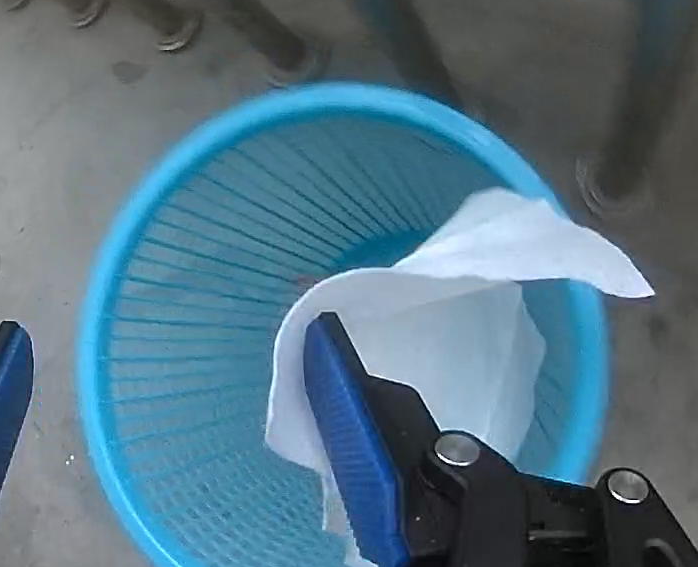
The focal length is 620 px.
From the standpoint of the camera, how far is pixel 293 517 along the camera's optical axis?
325mm

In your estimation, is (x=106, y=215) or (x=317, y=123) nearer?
(x=317, y=123)

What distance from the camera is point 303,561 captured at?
292 mm

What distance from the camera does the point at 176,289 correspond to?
321 mm

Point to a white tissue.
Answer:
(451, 311)

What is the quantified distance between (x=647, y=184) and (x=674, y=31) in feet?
0.701

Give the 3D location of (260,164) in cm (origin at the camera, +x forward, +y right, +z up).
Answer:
(30.1, -4.4, 5.9)

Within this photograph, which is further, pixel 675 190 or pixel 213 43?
pixel 213 43

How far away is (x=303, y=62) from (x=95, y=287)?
12.54 inches

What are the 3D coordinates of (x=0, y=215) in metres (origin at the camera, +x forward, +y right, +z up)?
(0.633, -0.405, 0.073)

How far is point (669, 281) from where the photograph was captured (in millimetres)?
410

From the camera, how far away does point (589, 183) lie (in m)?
0.435

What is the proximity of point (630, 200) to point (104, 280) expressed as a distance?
1.196 ft

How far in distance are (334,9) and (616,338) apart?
0.350 metres

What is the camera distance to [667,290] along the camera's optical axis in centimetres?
41.0

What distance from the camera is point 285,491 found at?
33.9 centimetres

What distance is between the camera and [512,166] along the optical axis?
21.5 centimetres
